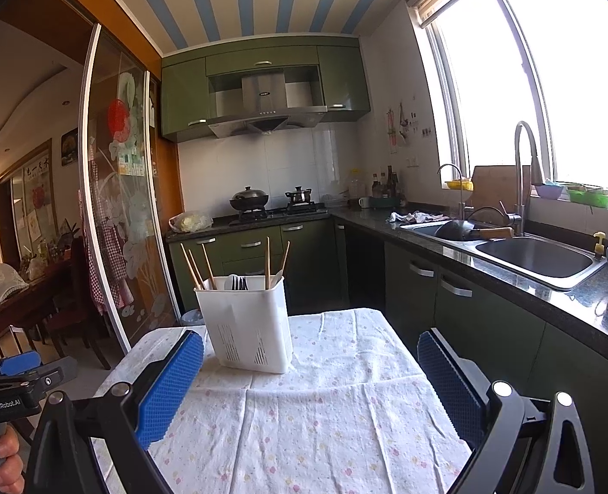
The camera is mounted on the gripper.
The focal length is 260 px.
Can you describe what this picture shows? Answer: A kitchen with green cabinets, a stove and a sink by a bright window, with a white utensil holder on a cloth-covered table in front of a gripper's blue-padded jaws.
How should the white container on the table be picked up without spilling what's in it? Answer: Grip its sides and keep it upright.
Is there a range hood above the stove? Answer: Yes, a range hood is mounted above the stove.
How far away from the viewer does the point at column 232, row 279 sit, in cm? Answer: 43.8 centimeters
